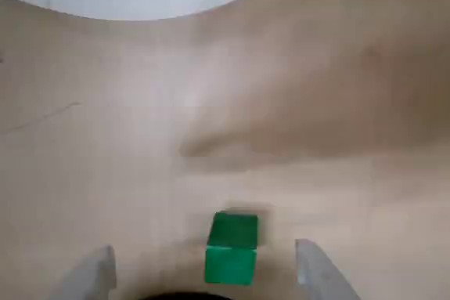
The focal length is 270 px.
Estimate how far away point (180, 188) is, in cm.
13.1
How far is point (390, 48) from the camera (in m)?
0.106
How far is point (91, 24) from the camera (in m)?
0.101
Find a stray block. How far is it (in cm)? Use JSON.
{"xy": [232, 244], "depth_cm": 11.3}
